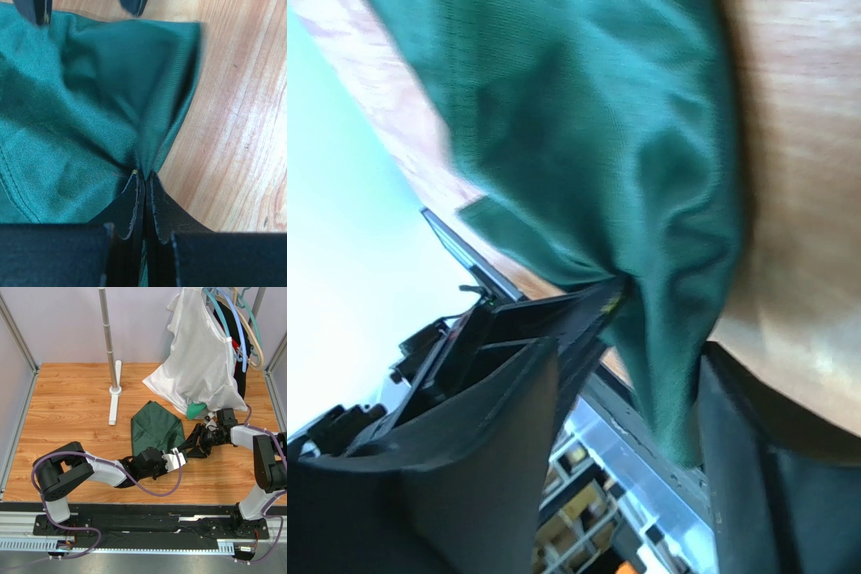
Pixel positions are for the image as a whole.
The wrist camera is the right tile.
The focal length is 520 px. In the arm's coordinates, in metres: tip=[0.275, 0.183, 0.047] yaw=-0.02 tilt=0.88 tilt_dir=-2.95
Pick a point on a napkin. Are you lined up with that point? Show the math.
Napkin: pixel (601, 144)
Going straight down, the gripper lands at: (667, 310)
Gap right in the image ≈ -0.048 m
Gap up in the image ≈ 0.025 m
Image right, in the arm's axes = (cos(yaw), sin(yaw)) = (cos(-0.02), sin(-0.02)) = (1.000, -0.020)
Image up, in the arm's axes = (-sin(yaw), cos(yaw)) = (0.020, 1.000)
Move = gap right * image right + gap up * image up = -0.048 * (1.000, -0.020) + 0.025 * (0.020, 1.000) = (-0.048, 0.026) m
Target = tip + move = (0.275, 0.183) + (-0.048, 0.026) = (0.227, 0.209) m
Length of the move = sqrt((-0.048)^2 + 0.026^2) = 0.055 m
Lined up (within 0.02 m)? 0.055 >= 0.02, so no
